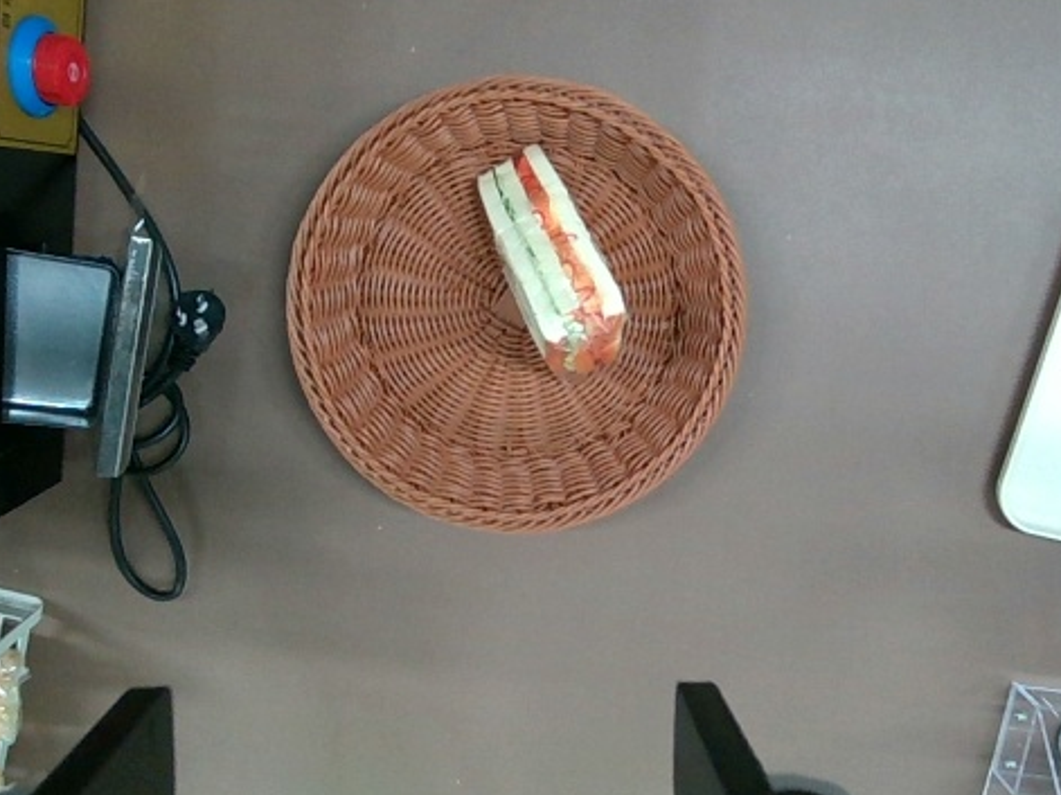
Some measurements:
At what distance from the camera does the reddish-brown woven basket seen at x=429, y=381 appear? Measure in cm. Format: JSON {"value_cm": 59.7}
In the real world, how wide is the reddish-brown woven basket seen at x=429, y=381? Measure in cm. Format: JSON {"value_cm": 29.0}
